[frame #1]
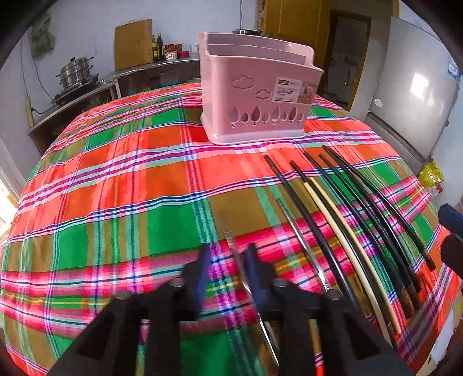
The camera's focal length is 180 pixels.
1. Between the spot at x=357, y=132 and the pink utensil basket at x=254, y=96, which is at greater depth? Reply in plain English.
It would be the spot at x=357, y=132.
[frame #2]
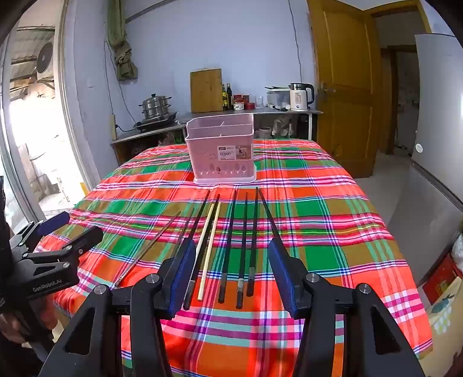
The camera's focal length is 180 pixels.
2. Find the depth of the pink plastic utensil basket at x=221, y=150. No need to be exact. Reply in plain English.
It's 38 cm away.
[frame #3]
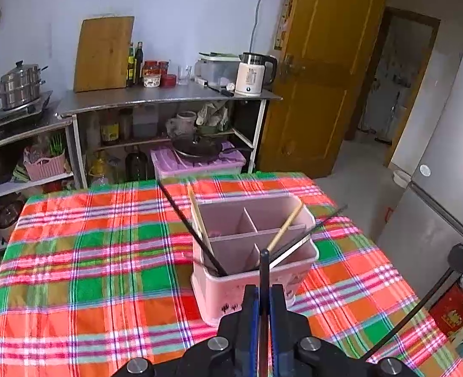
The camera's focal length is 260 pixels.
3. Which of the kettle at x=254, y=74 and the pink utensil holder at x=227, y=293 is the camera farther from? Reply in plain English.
The kettle is farther.
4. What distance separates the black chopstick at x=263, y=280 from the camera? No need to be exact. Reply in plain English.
The black chopstick at x=263, y=280 sits about 12 cm away.
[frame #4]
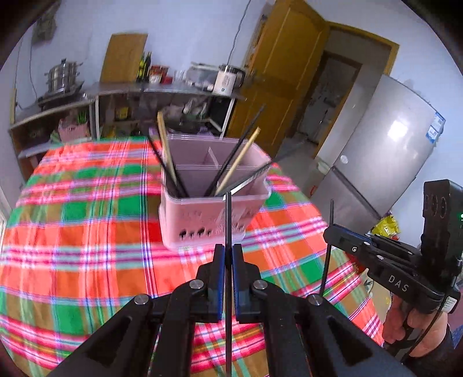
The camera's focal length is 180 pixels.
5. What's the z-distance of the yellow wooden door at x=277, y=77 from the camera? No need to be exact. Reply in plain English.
Close to 133 cm.
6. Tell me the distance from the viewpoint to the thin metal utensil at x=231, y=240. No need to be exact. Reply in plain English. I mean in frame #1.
I'd estimate 13 cm.
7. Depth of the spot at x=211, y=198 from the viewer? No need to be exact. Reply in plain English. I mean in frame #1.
Its depth is about 16 cm.
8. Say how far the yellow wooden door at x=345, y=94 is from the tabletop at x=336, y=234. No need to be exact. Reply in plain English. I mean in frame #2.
Estimated: 169 cm.
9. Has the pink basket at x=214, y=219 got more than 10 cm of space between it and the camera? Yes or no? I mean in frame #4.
Yes.
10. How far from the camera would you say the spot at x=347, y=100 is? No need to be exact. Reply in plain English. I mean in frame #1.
About 275 cm.
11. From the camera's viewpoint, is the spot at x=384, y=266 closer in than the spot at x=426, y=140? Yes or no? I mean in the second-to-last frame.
Yes.
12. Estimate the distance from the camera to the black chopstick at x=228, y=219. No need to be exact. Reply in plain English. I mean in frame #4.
Maybe 13 cm.
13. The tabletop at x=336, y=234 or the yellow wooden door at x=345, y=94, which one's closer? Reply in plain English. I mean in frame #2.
It looks like the tabletop is nearer.
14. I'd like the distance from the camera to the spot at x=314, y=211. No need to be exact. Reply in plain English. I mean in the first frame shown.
The camera is 15 cm from the spot at x=314, y=211.
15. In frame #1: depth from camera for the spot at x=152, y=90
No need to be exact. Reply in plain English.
Roughly 41 cm.
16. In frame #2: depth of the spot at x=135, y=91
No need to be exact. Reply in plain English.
I'd say 160 cm.
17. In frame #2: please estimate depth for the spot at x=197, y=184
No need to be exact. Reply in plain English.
It's 43 cm away.
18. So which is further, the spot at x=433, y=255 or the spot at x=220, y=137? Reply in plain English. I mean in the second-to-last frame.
Probably the spot at x=220, y=137.
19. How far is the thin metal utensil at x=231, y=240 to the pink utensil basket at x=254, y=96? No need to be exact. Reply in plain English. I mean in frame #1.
Somewhere around 16 cm.
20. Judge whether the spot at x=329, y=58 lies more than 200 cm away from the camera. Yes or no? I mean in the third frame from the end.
No.
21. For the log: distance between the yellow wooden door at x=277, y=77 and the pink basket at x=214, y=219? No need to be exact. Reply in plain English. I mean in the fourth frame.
Looks like 167 cm.
